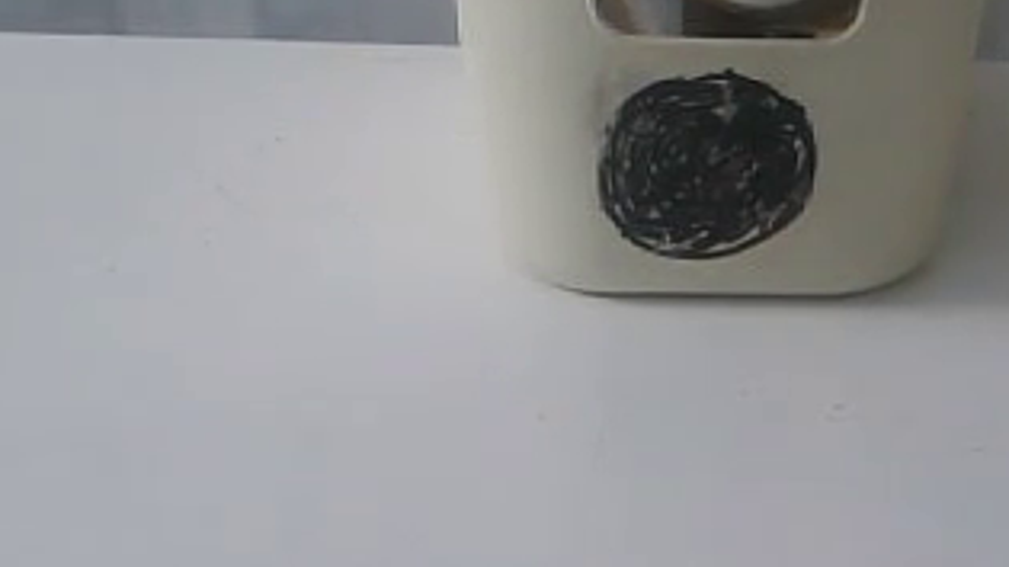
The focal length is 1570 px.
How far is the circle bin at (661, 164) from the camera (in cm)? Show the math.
Physical size ≈ 15.5 cm
Edge pixels: (459, 14), (981, 14)
Size in pixels = 981 - 459 = 522 px
Depth = focal length * physical size / size in pixels = 1570 * 15.5 / 522 = 46.6 cm
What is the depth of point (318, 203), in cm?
56.6
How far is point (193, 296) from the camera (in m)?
0.51
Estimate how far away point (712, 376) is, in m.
0.48
